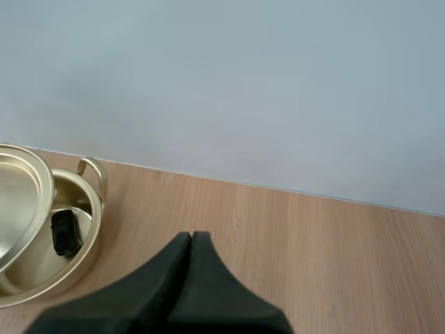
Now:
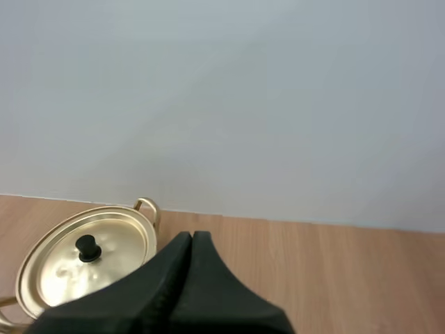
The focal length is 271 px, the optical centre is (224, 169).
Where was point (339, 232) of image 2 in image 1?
[310, 203]
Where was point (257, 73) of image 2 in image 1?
[226, 13]
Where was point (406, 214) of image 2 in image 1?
[383, 191]
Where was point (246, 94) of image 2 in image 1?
[211, 42]
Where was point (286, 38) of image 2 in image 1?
out of view
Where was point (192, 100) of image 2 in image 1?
[140, 42]
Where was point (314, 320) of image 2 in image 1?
[267, 297]
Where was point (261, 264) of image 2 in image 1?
[222, 234]
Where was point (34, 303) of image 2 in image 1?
out of view
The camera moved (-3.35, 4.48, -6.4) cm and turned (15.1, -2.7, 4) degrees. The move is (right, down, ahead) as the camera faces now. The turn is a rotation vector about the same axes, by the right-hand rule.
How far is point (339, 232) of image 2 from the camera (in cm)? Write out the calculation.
Same point in image 1: (310, 203)
Lens distortion: small
Without the rotation = (310, 203) rotated by (-15.1, 2.7, -4) degrees = (336, 274)
Shift in y = 274 − 232 = 42 px
Pixels from centre = 274 − 169 = 105 px
Depth = (focal length × move down − pixels from centre × move ahead) ÷ shift = (271 × 4.48 − 105 × (-6.4)) ÷ 42 = (1214.08 − (-672)) ÷ 42 = 1886.08 ÷ 42 = 44.9 cm
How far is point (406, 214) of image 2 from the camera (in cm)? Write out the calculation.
Same point in image 1: (383, 191)
Lens distortion: small
Without the rotation = (383, 191) rotated by (-15.1, 2.7, -4) degrees = (414, 255)
Shift in y = 255 − 214 = 41 px
Pixels from centre = 255 − 169 = 86 px
Depth = (focal length × move down − pixels from centre × move ahead) ÷ shift = (271 × 4.48 − 86 × (-6.4)) ÷ 41 = (1214.08 − (-550.4)) ÷ 41 = 1764.48 ÷ 41 = 43.0 cm
